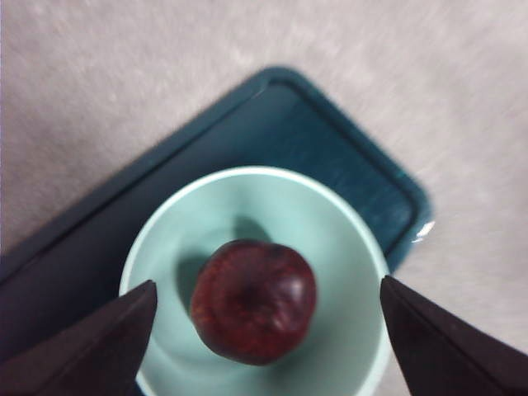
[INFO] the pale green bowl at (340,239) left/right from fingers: Right 0.04 metres
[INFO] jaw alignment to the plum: Left 0.01 metres, down 0.04 metres
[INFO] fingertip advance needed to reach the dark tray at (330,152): 0.16 metres
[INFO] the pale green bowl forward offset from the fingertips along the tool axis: 0.08 metres
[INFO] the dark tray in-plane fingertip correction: Right 0.04 metres, up 0.01 metres
